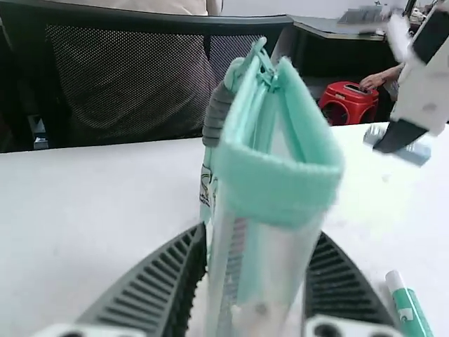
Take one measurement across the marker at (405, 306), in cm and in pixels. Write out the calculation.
True span ≈ 1.5 cm
Endpoints: (397, 310), (417, 301)
Span in pixels = √((417 - 397)² + (310 - 301)²) = 22 px
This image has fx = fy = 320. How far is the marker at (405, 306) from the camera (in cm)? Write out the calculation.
Distance = focal length · true span / span in pixels = 320 · 1.5 / 22 = 21.8 cm
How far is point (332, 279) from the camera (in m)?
0.088
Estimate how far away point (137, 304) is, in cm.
8.5
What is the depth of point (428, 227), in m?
0.324
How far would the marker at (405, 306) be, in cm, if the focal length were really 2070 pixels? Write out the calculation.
Distance = focal length · true span / span in pixels = 2070 · 1.5 / 22 = 141.1 cm
